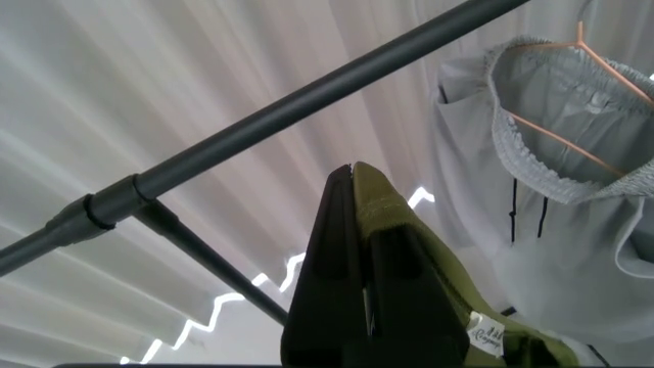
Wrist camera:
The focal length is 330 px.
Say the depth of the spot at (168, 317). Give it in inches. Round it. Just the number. 52
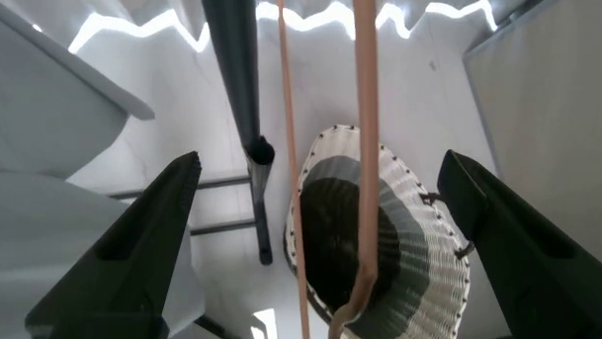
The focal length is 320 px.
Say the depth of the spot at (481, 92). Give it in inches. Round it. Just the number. 50
